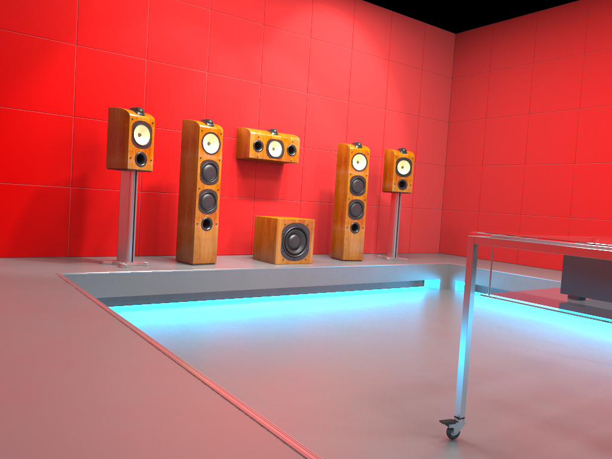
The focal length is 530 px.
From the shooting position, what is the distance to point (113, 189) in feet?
13.0

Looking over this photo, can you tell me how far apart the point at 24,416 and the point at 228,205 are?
134 inches

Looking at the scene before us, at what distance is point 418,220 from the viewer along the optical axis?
232 inches

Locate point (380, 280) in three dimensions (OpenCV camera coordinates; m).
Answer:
(0.64, 0.44, 4.53)

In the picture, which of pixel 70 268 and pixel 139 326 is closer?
pixel 139 326

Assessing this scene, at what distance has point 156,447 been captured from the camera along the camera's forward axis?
1048 millimetres

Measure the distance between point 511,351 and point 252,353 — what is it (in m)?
1.43

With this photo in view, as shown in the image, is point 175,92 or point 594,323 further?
point 175,92

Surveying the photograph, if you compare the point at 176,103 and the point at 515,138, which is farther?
the point at 515,138

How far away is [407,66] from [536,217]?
2.04 meters

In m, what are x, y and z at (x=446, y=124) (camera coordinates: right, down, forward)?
(1.60, -1.20, 6.04)

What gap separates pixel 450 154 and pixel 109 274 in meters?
4.16

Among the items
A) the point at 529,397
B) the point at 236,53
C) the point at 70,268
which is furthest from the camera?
the point at 236,53

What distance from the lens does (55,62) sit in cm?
365

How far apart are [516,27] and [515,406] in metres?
4.49

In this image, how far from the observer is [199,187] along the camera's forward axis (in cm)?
373

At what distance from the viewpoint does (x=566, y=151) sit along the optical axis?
4938 mm

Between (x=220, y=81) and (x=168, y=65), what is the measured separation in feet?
1.48

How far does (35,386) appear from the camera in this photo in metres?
1.33

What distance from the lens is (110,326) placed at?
196cm

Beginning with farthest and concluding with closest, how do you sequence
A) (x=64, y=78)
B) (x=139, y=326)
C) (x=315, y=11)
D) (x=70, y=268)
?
1. (x=315, y=11)
2. (x=64, y=78)
3. (x=70, y=268)
4. (x=139, y=326)

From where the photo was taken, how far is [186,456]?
102cm

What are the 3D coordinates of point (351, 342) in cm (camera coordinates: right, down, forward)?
(25, 62, 289)
